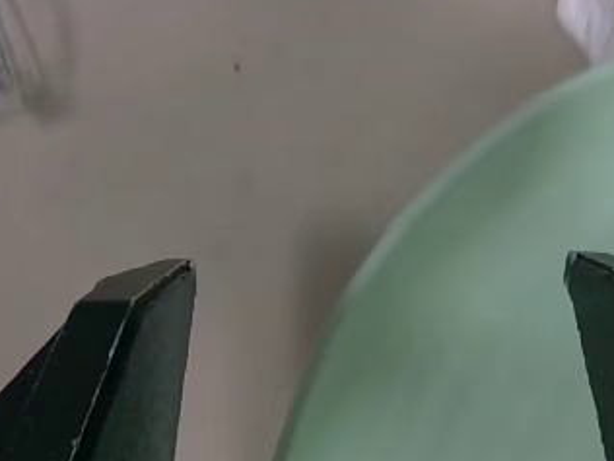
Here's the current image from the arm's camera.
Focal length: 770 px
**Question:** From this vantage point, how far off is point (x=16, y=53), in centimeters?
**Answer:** Approximately 17 cm.

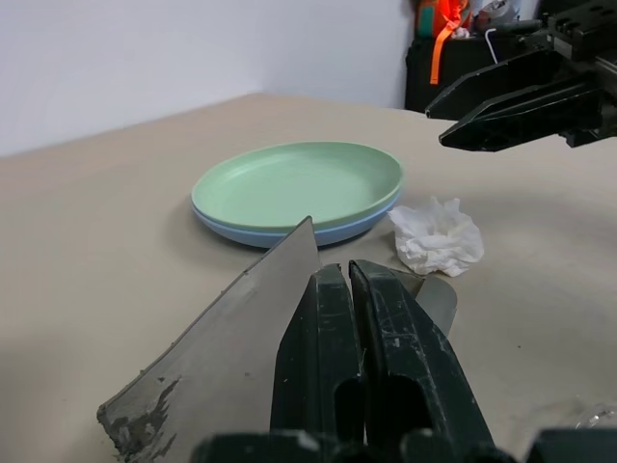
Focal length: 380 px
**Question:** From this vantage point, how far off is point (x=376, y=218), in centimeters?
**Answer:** Approximately 29 cm.

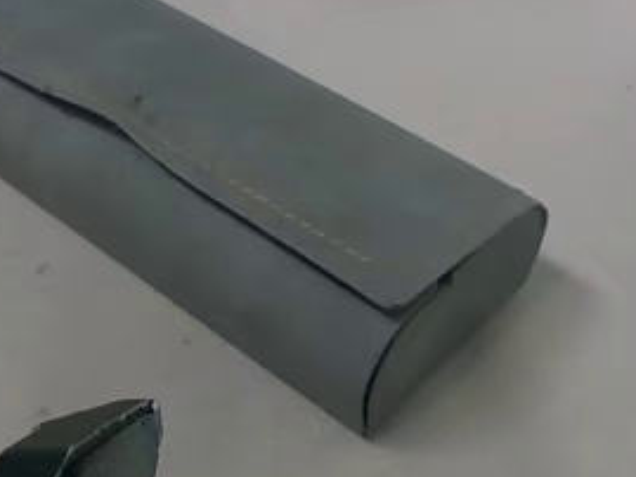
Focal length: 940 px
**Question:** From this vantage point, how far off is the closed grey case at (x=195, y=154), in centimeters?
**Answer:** Approximately 17 cm.

